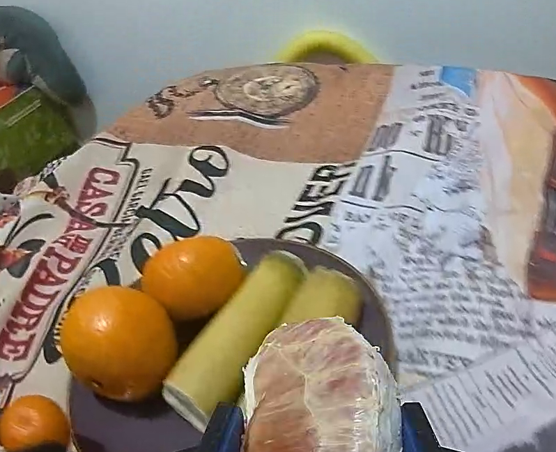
How far is pixel (478,243) from where the picture was taken? No need to be exact.
=> ~29 centimeters.
From where the camera stands, is pixel (472,115) or pixel (157,296) closer?
=> Pixel (157,296).
Relative to the camera, is pixel (434,347) nearer than pixel (194,176)?
=> Yes.
Which is closest to the camera between pixel (263,205) and pixel (125,82)?
=> Pixel (263,205).
Straight-line distance, pixel (263,205) to pixel (125,82)? No need to be exact.
=> ~131 centimeters.
